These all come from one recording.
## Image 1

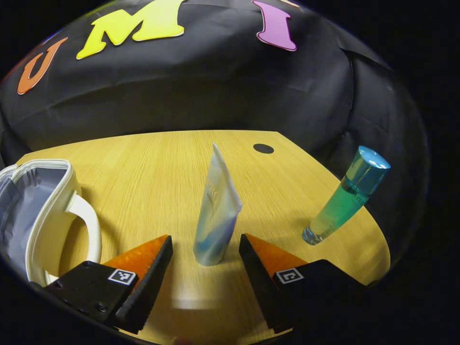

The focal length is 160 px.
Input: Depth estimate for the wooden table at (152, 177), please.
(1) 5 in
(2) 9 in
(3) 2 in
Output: (2)
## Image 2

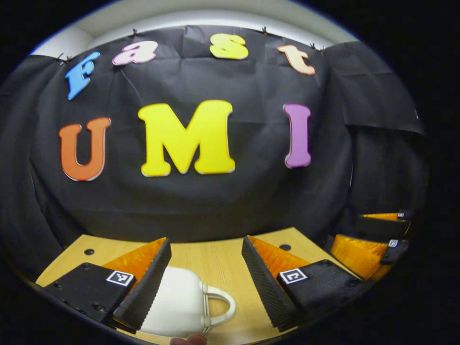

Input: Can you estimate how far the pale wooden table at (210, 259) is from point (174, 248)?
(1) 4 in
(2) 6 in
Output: (2)
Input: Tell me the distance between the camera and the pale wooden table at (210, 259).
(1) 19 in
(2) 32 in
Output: (1)
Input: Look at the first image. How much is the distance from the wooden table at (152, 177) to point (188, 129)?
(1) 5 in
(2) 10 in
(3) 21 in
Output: (2)
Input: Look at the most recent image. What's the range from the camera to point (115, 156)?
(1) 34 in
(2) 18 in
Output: (2)
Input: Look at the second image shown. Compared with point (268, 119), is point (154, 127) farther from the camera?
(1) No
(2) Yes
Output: (1)
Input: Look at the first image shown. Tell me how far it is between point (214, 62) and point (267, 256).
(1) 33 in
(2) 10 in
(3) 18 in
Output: (3)
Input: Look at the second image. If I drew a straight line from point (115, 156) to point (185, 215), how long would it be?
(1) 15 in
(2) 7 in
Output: (1)
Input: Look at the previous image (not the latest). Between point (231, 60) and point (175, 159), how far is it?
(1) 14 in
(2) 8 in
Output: (1)
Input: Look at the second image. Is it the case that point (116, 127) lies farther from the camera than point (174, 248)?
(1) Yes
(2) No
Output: (2)
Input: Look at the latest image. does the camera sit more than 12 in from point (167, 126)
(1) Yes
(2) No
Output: (1)
